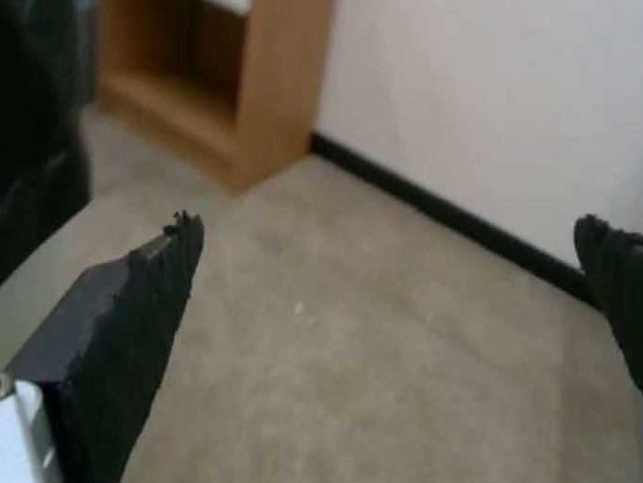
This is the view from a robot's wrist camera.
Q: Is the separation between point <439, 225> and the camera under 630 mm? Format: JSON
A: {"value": false}
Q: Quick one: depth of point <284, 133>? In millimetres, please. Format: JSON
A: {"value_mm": 1081}
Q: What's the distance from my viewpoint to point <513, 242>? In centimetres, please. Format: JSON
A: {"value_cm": 104.1}
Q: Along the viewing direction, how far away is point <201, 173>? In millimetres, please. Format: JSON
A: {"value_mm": 1007}
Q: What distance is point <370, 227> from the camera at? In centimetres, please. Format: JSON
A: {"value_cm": 101.2}
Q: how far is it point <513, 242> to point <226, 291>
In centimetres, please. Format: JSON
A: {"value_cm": 66.9}
